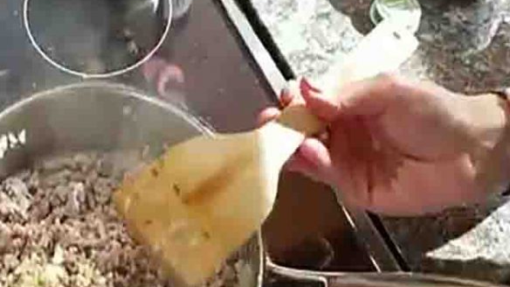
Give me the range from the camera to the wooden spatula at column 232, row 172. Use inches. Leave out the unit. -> 59.4
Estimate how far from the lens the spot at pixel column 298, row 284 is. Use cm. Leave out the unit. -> 152.0
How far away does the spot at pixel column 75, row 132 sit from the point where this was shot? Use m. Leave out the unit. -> 1.630
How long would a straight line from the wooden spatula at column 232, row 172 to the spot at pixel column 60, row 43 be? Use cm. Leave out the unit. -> 25.9
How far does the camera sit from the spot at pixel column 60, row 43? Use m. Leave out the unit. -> 1.703
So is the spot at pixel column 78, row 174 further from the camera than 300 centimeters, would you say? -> No.
